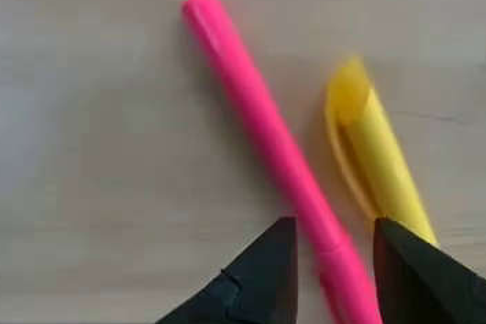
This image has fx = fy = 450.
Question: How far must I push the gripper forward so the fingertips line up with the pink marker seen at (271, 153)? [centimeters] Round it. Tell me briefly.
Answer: About 2 cm along the axis.

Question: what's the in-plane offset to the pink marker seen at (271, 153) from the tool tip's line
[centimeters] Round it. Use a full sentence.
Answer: Move 2 cm to the left and 2 cm up to align with the pink marker seen at (271, 153).

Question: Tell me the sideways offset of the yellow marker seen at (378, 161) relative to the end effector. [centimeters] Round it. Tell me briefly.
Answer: About 1 cm to the right.

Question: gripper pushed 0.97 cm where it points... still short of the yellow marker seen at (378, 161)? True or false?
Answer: True

